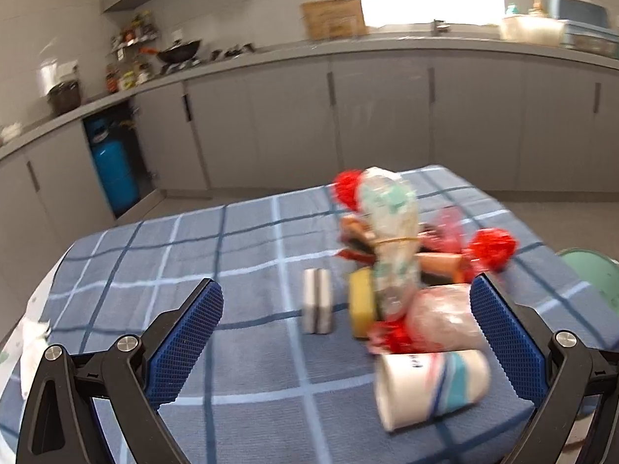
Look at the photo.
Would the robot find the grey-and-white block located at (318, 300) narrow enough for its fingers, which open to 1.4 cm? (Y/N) N
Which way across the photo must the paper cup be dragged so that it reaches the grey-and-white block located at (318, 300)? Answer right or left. left
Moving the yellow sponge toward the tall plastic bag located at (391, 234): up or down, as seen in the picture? up
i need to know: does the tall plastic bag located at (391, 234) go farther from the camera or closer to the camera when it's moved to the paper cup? closer
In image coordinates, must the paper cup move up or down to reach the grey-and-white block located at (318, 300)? up
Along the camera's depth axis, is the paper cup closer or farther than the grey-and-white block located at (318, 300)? closer
